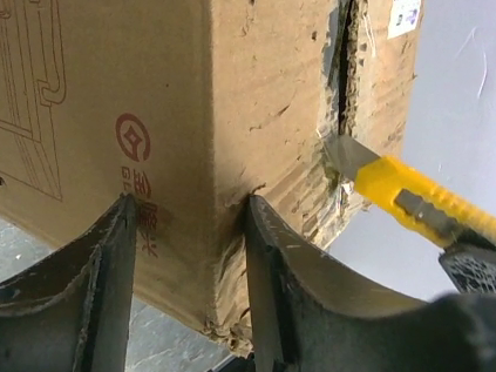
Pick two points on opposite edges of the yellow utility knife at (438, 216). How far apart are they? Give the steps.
Actual span ≈ 2.1 cm
Opposite edges: (426, 238), (452, 193)
Apparent span = √((452 - 426)² + (238 - 193)²) = 52 px
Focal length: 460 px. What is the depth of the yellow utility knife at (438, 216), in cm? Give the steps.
Distance = focal length × actual span / apparent span = 460 × 2.1 / 52 = 18.6 cm
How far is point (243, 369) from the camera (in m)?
0.583
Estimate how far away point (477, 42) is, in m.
0.659
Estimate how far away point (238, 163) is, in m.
0.130
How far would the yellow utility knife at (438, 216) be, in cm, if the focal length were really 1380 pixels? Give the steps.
Distance = focal length × actual span / apparent span = 1380 × 2.1 / 52 = 55.7 cm
